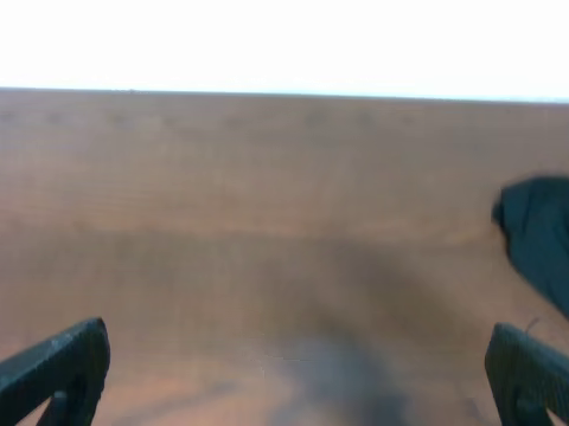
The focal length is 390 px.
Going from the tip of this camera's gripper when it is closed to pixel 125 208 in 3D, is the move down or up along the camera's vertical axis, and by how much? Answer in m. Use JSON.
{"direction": "up", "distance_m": 0.040}

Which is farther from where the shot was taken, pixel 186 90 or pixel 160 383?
pixel 186 90

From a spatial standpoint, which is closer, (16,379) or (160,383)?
(16,379)

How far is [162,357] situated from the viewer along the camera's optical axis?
37.2 cm

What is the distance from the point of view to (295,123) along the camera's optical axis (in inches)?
25.25

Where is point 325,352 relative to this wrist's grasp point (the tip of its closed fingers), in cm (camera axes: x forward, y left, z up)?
(27.7, -3.7, -10.1)

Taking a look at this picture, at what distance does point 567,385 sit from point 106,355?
10.0cm

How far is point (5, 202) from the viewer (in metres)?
0.524

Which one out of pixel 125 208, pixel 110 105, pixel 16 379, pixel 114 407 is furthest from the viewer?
pixel 110 105

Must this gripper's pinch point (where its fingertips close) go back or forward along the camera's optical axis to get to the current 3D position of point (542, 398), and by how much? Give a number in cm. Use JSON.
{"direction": "back", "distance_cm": 2.1}

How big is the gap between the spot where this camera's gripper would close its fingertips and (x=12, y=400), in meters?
0.057

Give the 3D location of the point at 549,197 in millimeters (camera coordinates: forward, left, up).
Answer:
(458, -326, 20)

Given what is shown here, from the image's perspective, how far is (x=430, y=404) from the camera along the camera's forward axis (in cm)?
33.6

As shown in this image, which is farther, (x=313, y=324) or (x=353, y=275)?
(x=353, y=275)

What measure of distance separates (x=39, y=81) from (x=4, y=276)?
1.480 feet

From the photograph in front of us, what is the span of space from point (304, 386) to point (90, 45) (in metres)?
0.655

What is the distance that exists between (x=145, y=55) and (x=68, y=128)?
0.593ft

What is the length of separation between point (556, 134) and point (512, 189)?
0.759ft

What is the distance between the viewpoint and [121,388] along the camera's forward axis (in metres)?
0.353

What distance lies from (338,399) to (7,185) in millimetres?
525

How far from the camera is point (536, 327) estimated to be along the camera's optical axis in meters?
0.384

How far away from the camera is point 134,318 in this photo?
1.318ft

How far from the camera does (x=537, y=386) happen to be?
75 millimetres

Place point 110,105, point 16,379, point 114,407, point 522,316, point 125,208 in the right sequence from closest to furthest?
point 16,379 < point 114,407 < point 522,316 < point 125,208 < point 110,105

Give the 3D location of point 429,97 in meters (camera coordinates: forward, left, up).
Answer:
(0.695, -0.268, 0.213)

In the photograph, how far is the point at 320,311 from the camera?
0.402m

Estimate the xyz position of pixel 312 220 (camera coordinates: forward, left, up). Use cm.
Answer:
(49.2, -3.6, -1.0)
